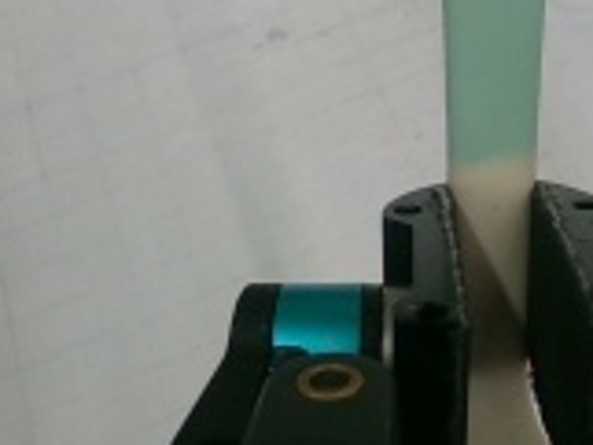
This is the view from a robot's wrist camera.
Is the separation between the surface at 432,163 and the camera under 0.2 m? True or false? False.
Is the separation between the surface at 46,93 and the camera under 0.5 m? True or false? True.
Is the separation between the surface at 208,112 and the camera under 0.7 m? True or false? True.
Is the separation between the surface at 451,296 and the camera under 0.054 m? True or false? False.
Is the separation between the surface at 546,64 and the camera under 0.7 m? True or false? True.
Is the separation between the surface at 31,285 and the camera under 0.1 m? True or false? False.
